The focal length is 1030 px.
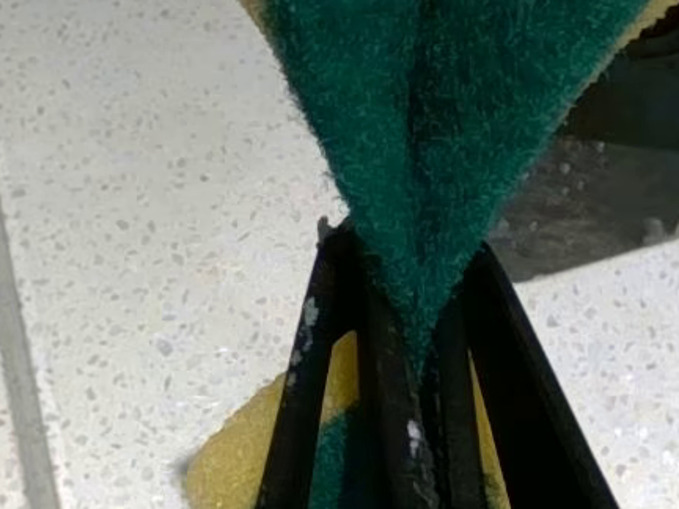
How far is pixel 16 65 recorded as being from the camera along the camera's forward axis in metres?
0.412

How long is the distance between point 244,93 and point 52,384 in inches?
5.41

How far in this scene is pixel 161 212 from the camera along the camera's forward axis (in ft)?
1.231

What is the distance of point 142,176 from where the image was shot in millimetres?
383

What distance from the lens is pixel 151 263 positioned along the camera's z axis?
36.4cm

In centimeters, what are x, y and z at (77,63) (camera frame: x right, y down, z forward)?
(-10.6, -7.7, 41.2)

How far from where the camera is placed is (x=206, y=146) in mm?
390

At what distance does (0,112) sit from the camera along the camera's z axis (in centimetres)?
39.9

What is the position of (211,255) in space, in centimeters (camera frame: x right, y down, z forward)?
(-4.6, 0.1, 36.5)

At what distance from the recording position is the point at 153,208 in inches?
14.80

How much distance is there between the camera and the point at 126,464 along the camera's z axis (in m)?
0.328

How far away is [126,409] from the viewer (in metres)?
0.337

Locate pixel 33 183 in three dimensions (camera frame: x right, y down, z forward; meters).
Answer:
(-0.115, -0.027, 0.382)
